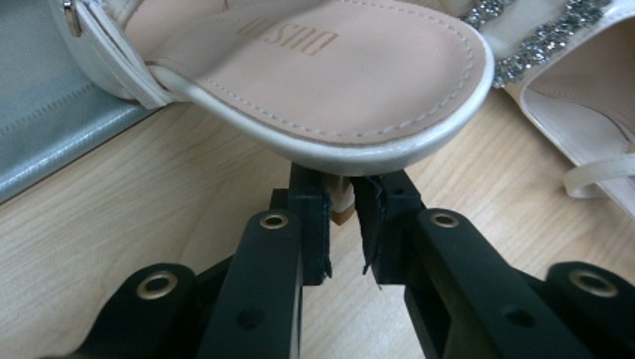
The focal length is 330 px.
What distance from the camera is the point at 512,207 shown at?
166mm

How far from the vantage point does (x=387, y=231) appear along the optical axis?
0.280 ft

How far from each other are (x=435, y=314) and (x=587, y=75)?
18.1 centimetres

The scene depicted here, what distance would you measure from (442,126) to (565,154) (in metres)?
0.143

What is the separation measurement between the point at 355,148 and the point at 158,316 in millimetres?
51

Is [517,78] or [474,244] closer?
[474,244]

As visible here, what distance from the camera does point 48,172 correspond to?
0.137 meters

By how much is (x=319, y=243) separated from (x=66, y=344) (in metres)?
0.112

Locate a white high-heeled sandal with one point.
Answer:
(337, 68)

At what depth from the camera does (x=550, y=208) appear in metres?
0.168

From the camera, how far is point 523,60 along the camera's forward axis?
0.145 metres

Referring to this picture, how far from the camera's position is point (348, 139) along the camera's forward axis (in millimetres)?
76

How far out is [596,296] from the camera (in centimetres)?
5.7

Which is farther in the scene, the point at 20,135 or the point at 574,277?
the point at 20,135

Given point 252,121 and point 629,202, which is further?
point 629,202

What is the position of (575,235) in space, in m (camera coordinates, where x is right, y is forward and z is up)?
(0.133, 0.166, -0.029)

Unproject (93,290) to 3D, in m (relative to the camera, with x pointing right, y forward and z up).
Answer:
(-0.090, 0.129, -0.045)

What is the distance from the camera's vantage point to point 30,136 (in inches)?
5.49
